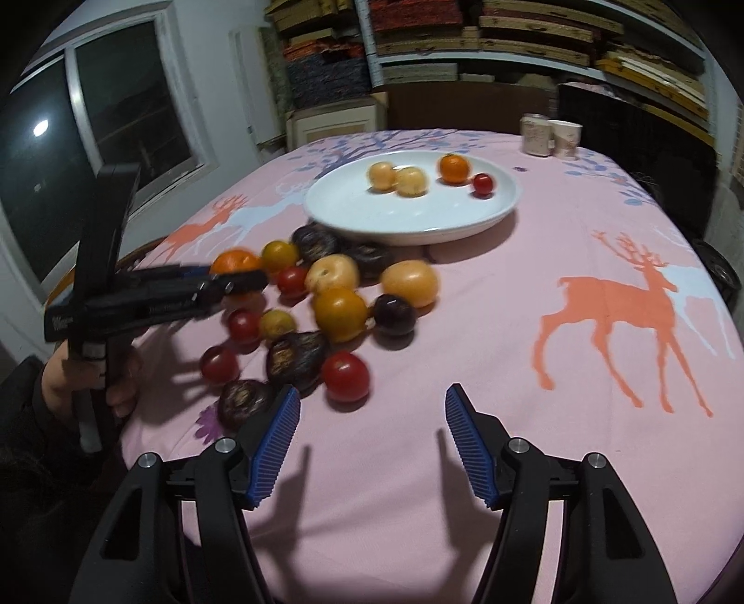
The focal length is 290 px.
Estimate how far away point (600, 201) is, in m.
0.299
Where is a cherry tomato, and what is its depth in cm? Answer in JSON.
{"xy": [346, 376], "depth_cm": 15.4}
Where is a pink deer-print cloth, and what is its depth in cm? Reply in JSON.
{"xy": [605, 298], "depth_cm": 18.6}
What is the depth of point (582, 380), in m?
0.146
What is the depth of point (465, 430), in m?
0.091
